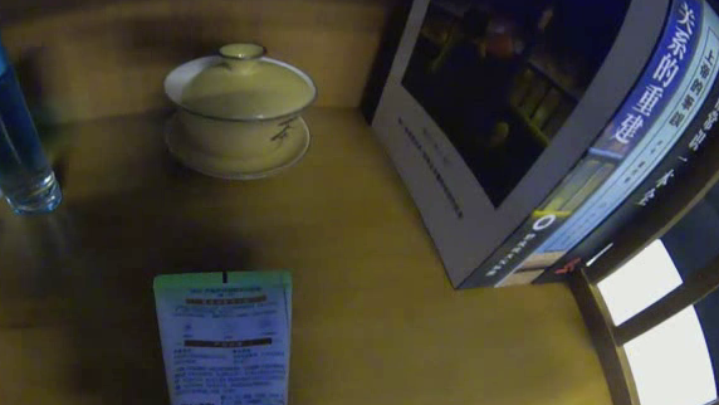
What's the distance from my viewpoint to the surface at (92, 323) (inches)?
6.9
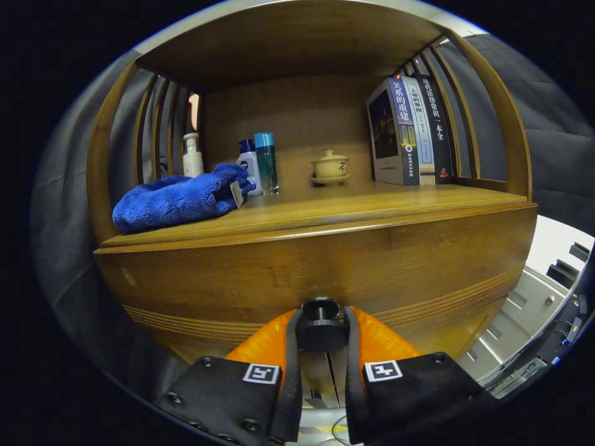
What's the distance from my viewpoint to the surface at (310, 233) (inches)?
5.0
